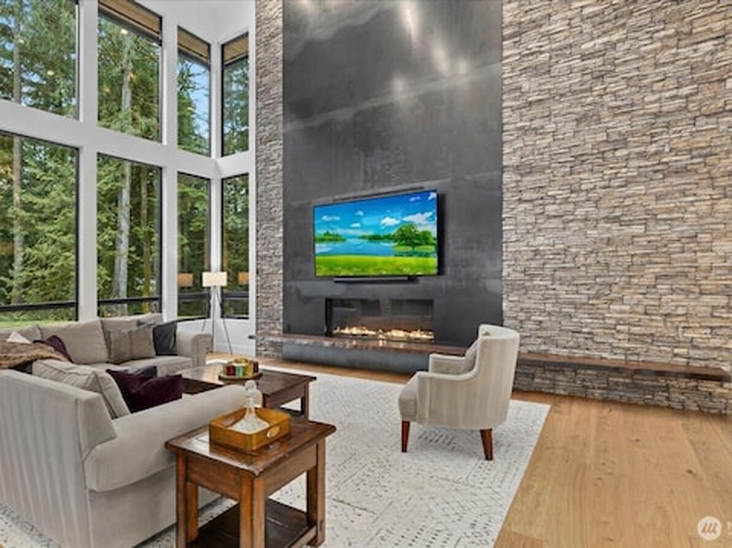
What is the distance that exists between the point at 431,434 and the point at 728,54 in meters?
4.14

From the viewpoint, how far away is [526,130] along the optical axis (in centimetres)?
500

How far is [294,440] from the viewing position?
6.27 feet

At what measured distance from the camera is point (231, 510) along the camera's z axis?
7.16ft

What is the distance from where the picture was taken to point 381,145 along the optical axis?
19.2 feet

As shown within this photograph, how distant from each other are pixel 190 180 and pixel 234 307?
2181 millimetres

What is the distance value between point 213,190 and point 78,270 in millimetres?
2621

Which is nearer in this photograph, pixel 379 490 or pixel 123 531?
pixel 123 531

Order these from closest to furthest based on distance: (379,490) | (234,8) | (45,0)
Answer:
(379,490)
(45,0)
(234,8)

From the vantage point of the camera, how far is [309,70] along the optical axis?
6407 mm

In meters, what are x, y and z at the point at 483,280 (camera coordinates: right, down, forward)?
(1.29, 0.07, 5.24)

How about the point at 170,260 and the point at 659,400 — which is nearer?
the point at 659,400

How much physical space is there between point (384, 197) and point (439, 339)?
72.8 inches

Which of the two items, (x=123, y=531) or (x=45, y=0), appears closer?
(x=123, y=531)

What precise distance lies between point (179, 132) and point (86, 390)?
6.15 metres

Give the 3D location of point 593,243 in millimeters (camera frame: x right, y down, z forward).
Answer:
(2220, -301, 4715)

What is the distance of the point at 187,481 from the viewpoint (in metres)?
1.86

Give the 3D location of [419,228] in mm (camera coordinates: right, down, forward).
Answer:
(615, -543, 5493)

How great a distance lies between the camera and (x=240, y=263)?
7.28 meters

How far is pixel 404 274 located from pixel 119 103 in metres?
4.65

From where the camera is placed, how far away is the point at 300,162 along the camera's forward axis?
6447 mm

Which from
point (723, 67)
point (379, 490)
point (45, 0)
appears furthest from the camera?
point (45, 0)

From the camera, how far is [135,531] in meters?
1.92
